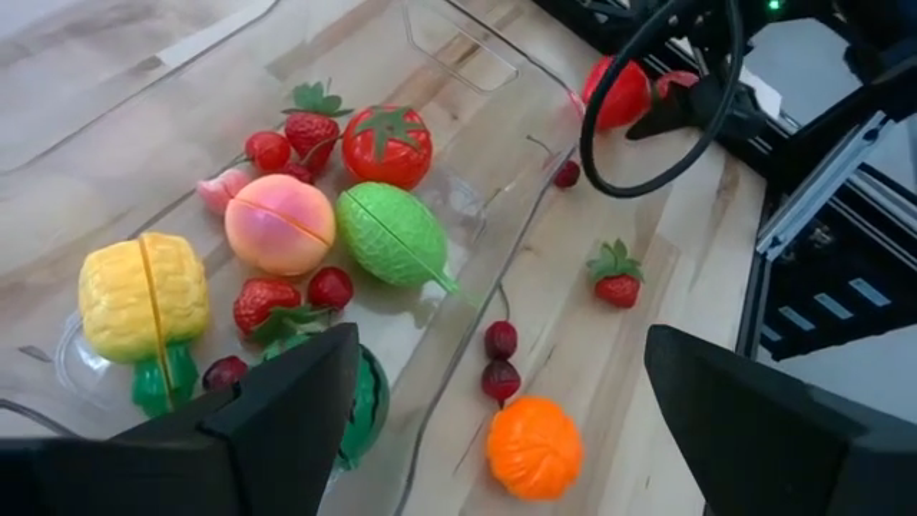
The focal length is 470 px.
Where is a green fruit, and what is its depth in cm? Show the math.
Location: (394, 232)
Endpoints: (347, 190), (449, 292)
Size in pixels = sqrt((449 - 347)^2 + (292 - 190)^2) = 144 px
Physical size: about 8.0 cm
Depth = focal length * physical size / size in pixels = 470 * 8.0 / 144 = 26.1 cm
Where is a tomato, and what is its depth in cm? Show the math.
Location: (386, 145)
Endpoints: (343, 137), (432, 151)
Size in pixels = sqrt((432 - 343)^2 + (151 - 137)^2) = 90 px
Physical size: about 5.2 cm
Depth = focal length * physical size / size in pixels = 470 * 5.2 / 90 = 27.2 cm
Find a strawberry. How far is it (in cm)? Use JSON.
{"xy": [616, 275], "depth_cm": 31.9}
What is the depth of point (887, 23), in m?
0.263
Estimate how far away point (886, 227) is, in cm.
49.3
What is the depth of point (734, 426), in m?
0.077
